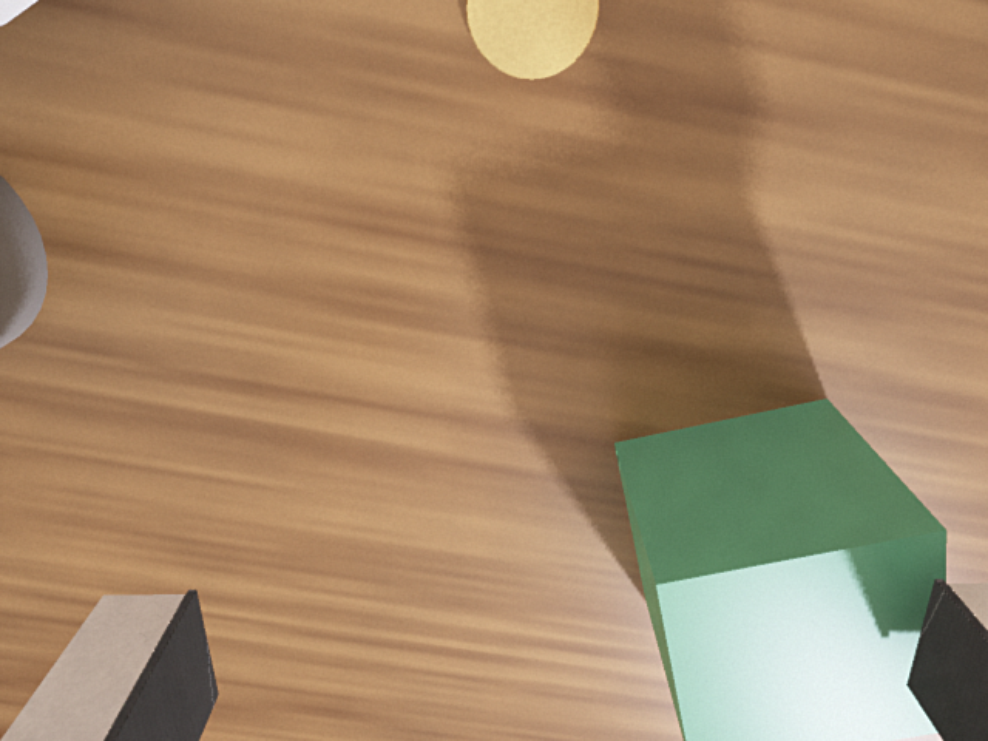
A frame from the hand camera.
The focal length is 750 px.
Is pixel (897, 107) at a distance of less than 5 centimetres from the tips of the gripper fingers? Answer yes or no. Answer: no
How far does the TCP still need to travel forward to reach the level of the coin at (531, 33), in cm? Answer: approximately 4.4 centimetres
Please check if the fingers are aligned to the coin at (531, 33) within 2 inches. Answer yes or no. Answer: no
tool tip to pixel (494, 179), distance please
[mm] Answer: approximately 79 millimetres
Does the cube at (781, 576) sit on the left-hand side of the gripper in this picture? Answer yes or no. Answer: no
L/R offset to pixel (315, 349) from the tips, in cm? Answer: 4.6 centimetres left
